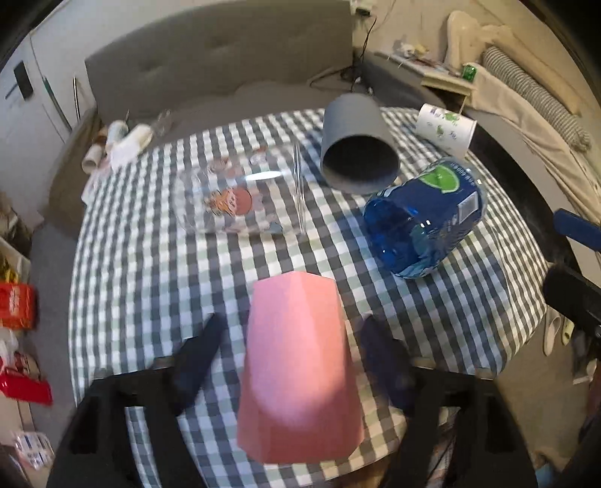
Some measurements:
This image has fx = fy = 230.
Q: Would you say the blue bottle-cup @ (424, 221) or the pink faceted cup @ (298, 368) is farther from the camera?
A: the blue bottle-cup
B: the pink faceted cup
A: A
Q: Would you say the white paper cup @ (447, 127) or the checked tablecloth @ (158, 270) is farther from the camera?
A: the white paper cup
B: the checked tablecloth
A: A
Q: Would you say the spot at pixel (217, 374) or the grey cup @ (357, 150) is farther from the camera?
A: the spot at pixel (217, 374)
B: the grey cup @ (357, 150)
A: B
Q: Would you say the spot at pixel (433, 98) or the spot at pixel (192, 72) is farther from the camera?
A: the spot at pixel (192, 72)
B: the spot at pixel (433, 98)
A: A
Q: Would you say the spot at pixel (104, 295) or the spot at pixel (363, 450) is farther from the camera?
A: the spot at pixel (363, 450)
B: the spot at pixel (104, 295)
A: B
